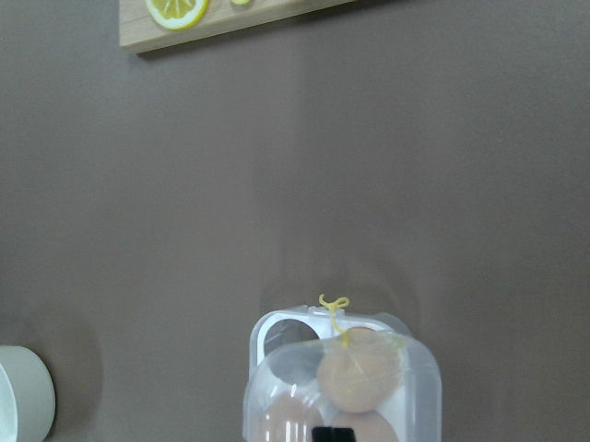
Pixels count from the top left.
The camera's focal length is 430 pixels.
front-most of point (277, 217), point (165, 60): Point (277, 217)
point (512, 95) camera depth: 25.3 cm
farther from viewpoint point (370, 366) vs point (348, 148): Point (348, 148)
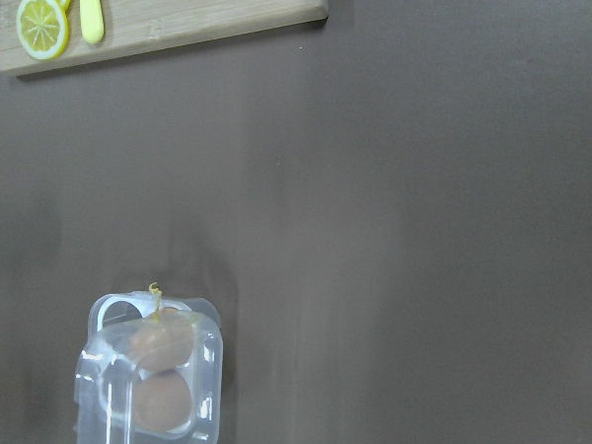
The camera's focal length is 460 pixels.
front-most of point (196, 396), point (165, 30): Point (196, 396)
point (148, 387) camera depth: 32.5 cm
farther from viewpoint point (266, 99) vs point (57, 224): Point (57, 224)
